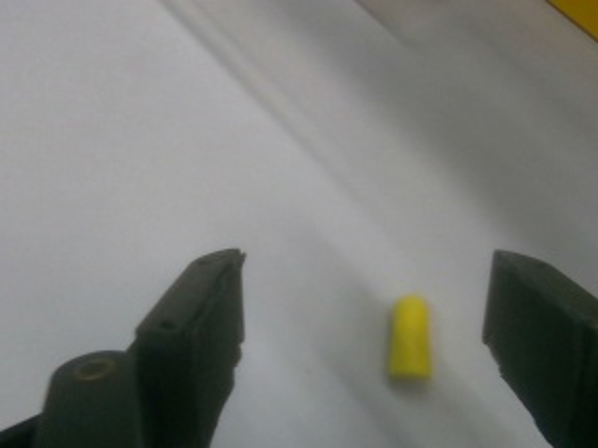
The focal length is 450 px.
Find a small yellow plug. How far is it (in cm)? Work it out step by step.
Location: (410, 337)
Opposite edges: (410, 295), (410, 384)
Size in the image = 384 - 295 = 89 px
Real size ~ 2.7 cm
Depth = focal length * real size / size in the image = 450 * 2.7 / 89 = 13.7 cm
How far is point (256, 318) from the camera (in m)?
0.14
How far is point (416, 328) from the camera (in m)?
0.14
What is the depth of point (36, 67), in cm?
16.9
